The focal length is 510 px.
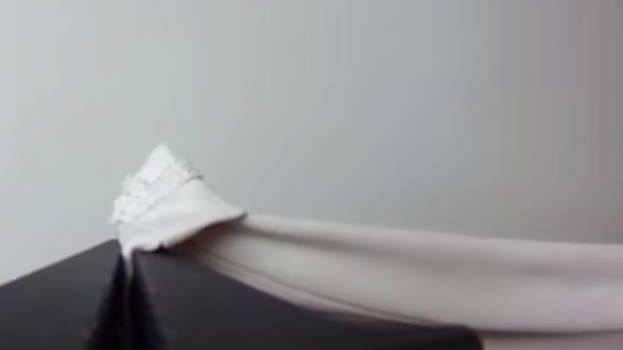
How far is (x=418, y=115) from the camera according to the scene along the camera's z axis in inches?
19.60

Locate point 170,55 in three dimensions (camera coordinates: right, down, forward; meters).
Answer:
(-0.111, -0.096, 0.389)

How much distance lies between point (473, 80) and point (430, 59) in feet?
0.209

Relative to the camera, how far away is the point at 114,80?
371 mm

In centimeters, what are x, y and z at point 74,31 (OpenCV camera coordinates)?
(-18.1, -11.2, 35.5)

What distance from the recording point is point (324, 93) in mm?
450

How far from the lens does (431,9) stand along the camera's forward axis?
50.2cm

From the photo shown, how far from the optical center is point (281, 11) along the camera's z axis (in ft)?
1.407

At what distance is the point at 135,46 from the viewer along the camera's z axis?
376 millimetres

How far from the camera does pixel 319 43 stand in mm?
446

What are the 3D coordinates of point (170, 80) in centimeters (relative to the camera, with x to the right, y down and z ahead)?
(-11.1, -7.5, 39.0)

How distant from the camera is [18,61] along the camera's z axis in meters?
0.337

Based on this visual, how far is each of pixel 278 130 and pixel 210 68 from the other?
7.8cm

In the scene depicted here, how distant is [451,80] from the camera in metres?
0.516
